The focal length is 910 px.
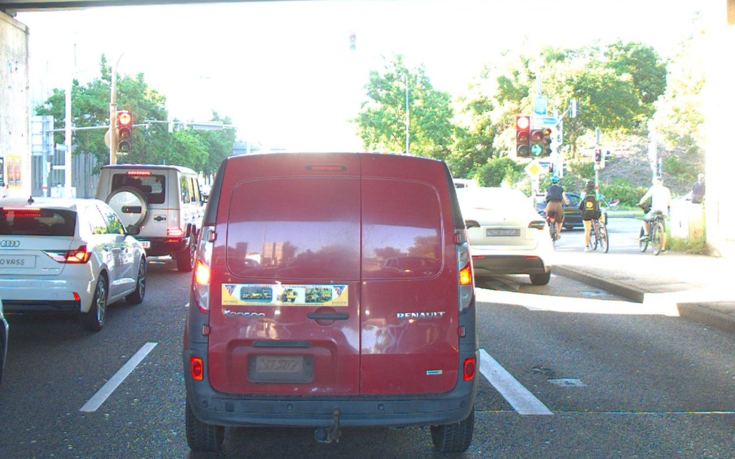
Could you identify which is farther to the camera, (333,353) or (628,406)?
(628,406)

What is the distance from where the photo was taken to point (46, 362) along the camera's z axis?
26.9 ft

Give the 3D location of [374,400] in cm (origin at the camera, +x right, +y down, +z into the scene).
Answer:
(4, 88, 497)

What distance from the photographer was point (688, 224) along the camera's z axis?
21.5 meters

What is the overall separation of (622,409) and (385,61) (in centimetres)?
7004

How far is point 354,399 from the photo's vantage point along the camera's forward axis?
501cm

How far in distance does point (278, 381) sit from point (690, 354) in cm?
556

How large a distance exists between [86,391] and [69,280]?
2.74 m

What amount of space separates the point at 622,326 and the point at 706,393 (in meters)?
3.66

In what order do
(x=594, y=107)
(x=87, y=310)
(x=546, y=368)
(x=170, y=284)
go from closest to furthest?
(x=546, y=368), (x=87, y=310), (x=170, y=284), (x=594, y=107)

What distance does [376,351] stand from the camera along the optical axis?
16.6ft

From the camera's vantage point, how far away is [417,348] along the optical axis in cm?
512

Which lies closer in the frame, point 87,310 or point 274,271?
point 274,271

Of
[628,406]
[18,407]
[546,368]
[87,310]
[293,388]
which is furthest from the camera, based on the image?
[87,310]

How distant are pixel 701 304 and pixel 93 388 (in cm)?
822

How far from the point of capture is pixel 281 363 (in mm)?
5021

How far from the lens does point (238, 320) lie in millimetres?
5071

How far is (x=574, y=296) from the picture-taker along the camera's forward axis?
14131 mm

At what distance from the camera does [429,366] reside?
17.1ft

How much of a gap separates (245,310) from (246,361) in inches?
10.5

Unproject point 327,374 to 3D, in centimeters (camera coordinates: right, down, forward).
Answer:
(-22, 76, 505)

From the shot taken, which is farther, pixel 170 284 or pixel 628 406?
pixel 170 284

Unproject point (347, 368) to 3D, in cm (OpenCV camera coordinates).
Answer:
(-11, 73, 509)
